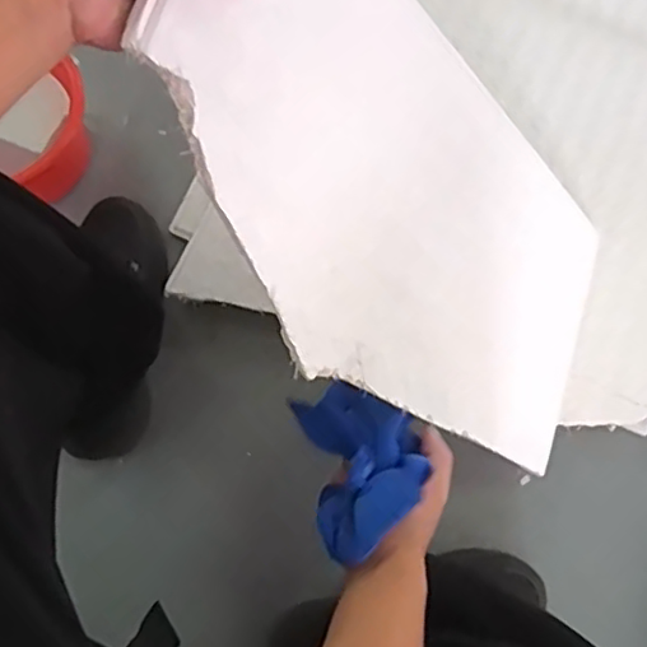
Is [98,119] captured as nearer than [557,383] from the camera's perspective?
No

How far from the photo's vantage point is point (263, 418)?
0.783 metres

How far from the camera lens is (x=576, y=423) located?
2.573 feet

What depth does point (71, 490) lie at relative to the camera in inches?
30.60

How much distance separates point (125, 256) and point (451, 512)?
17.64 inches

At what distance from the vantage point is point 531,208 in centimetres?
63.0

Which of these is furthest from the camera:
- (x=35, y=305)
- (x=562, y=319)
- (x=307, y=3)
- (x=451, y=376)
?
(x=562, y=319)

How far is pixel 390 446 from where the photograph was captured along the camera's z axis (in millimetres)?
567

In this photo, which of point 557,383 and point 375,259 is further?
point 557,383

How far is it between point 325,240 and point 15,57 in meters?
0.209

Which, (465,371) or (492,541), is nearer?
(465,371)

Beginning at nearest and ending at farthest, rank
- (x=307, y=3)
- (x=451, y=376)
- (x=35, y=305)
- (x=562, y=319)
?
(x=307, y=3)
(x=35, y=305)
(x=451, y=376)
(x=562, y=319)

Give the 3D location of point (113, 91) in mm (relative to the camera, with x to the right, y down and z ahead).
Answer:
(-259, -288, 872)

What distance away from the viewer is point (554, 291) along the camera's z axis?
69.6cm

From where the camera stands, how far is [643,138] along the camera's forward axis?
831mm

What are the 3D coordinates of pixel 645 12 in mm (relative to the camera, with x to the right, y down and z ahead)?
(409, -396, 886)

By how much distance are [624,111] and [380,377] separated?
0.531 metres

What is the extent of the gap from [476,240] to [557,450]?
31.4cm

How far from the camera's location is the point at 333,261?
0.479 meters

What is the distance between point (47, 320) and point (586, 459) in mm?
568

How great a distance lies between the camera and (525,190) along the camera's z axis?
24.23 inches

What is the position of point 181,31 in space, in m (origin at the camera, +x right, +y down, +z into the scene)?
(-0.075, -0.153, 0.367)

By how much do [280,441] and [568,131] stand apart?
1.606 ft
